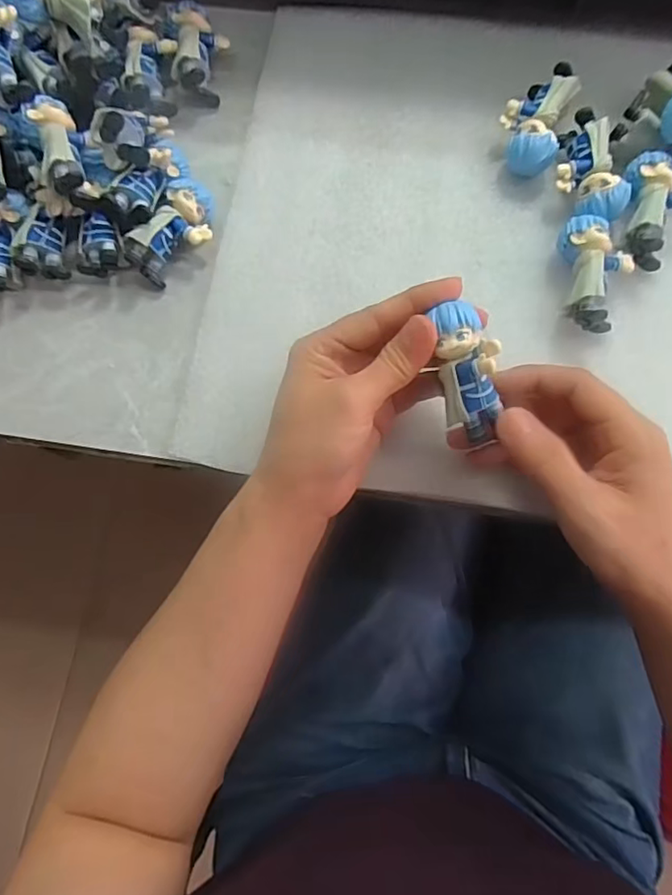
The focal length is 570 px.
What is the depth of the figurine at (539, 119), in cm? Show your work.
Edge pixels: (560, 62), (520, 178)
Real span ≈ 7.2 cm
Span in pixels = √((560 - 520)² + (178 - 62)²) = 123 px
Depth = focal length × real span / span in pixels = 570 × 7.2 / 123 = 33.4 cm
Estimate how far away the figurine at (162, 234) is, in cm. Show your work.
Edge pixels: (206, 194), (134, 267)
Real span ≈ 6.0 cm
Span in pixels = √((206 - 134)² + (267 - 194)²) = 103 px
Depth = focal length × real span / span in pixels = 570 × 6.0 / 103 = 33.2 cm
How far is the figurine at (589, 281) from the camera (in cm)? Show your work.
Edge pixels: (588, 214), (603, 334)
Real span ≈ 6.7 cm
Span in pixels = √((603 - 588)² + (334 - 214)²) = 121 px
Depth = focal length × real span / span in pixels = 570 × 6.7 / 121 = 31.6 cm
